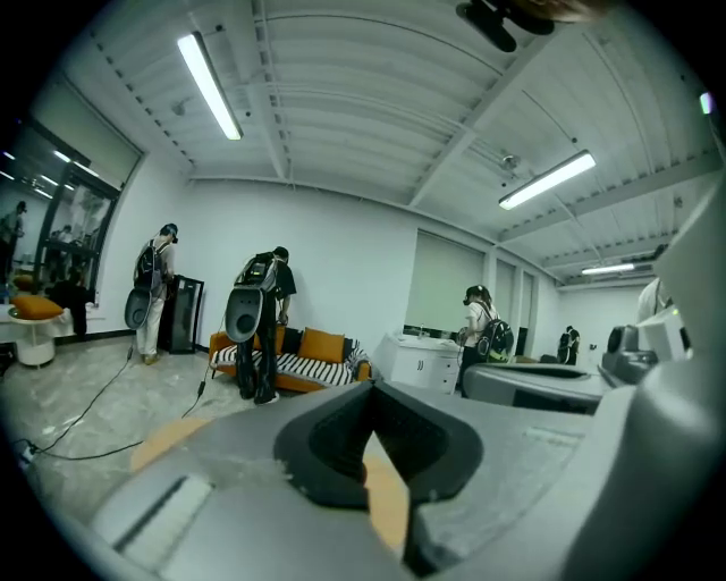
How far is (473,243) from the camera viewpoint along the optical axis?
2702 mm

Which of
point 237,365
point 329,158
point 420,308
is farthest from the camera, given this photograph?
point 420,308

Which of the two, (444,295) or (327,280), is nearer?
(327,280)

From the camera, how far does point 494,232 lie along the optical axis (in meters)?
2.56

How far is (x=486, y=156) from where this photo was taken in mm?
1273

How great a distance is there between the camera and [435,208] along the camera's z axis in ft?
7.73

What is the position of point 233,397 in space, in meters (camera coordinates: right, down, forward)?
(-1.283, 0.976, 1.235)

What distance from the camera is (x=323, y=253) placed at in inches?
87.63

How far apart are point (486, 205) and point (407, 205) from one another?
3.792 ft

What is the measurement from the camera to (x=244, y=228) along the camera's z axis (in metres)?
2.02

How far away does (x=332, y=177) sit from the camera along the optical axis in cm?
211.7

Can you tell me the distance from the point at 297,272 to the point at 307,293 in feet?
1.00

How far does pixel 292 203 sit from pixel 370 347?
232.0 cm

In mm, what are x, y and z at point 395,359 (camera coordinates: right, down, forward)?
(307, 728, 1869)

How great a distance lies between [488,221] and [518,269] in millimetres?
1451

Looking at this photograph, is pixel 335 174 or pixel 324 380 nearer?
pixel 324 380

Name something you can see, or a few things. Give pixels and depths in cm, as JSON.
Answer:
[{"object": "orange striped sofa", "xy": [307, 346], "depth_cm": 188.1}]

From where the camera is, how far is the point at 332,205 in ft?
7.45
